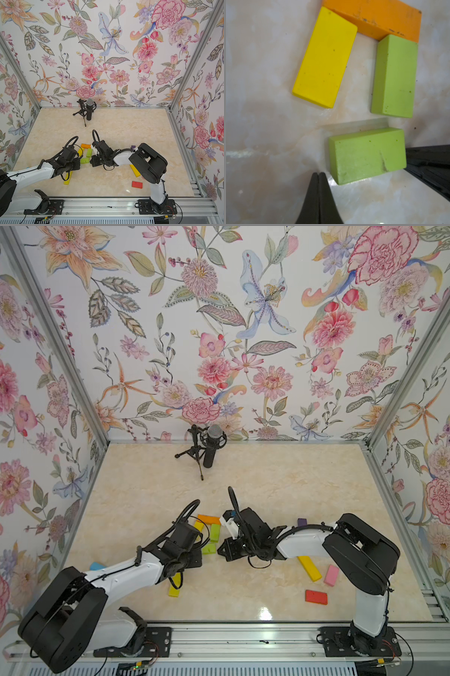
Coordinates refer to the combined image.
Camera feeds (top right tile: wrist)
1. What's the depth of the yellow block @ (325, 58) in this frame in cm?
8.5 centimetres
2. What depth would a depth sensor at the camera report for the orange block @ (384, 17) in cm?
10.4 centimetres
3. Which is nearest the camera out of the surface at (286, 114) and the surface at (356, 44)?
the surface at (286, 114)
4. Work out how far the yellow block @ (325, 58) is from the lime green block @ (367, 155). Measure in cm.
7.2 centimetres
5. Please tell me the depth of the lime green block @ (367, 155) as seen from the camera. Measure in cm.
9.8 centimetres
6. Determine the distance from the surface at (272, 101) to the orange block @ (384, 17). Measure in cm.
10.6 centimetres
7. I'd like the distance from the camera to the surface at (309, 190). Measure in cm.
7.5 centimetres
